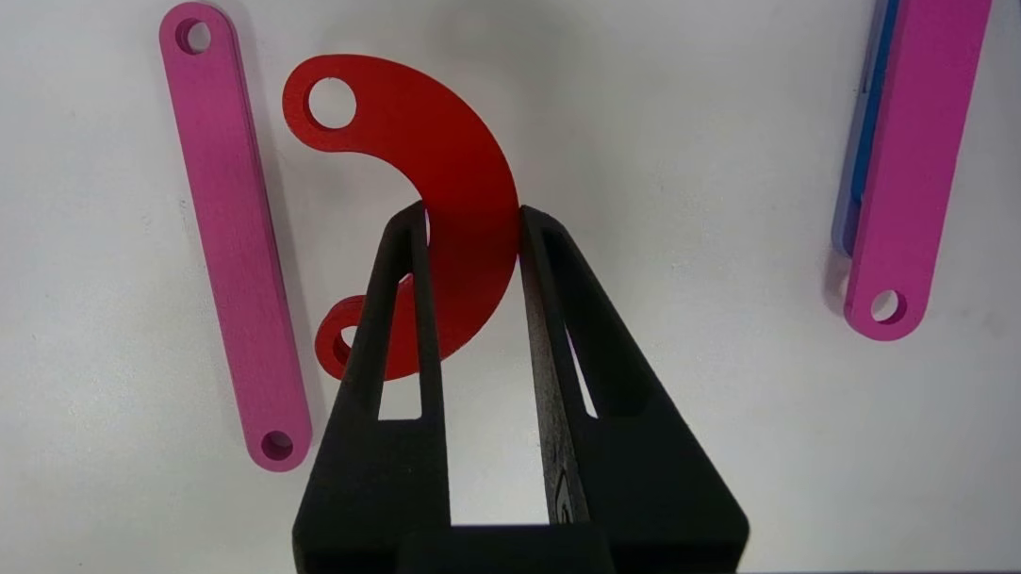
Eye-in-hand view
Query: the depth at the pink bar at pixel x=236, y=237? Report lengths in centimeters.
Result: 16.4 cm
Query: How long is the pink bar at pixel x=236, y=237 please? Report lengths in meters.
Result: 0.129 m
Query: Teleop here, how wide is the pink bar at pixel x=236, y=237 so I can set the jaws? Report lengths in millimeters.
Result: 20 mm
